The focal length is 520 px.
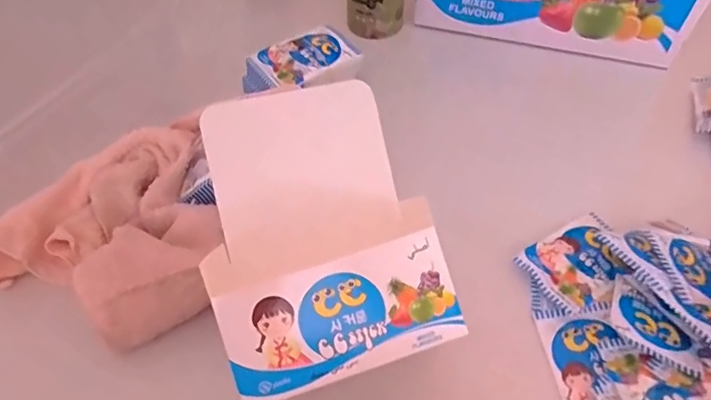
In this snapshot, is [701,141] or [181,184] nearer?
[181,184]

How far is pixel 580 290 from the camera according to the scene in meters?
0.415

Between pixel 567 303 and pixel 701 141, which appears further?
pixel 701 141

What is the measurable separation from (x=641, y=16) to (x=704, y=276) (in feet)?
0.974

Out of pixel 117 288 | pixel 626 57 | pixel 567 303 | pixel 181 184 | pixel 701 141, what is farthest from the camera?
pixel 626 57

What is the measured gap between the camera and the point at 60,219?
1.358 ft

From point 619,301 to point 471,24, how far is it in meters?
0.366

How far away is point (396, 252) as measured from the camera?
0.309 metres

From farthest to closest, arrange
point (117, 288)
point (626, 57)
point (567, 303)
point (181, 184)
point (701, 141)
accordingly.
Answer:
point (626, 57) → point (701, 141) → point (181, 184) → point (567, 303) → point (117, 288)

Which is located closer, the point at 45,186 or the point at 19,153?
the point at 19,153

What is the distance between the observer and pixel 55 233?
1.345 feet

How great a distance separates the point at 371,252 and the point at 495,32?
0.419 metres

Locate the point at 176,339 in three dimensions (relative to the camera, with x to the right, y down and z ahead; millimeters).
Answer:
(-139, 109, 404)

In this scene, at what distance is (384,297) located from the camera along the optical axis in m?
0.305

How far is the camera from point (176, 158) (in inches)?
17.96

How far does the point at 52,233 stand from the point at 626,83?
60.0 cm

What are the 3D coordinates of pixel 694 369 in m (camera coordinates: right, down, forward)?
(0.234, 0.117, 0.359)

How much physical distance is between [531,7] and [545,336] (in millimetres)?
370

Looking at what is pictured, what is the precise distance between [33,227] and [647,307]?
1.558ft

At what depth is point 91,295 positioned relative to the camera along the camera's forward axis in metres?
0.363

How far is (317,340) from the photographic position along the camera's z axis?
0.300m

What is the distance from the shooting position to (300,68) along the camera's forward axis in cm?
52.0

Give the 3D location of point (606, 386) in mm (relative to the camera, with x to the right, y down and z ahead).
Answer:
(179, 133, 369)
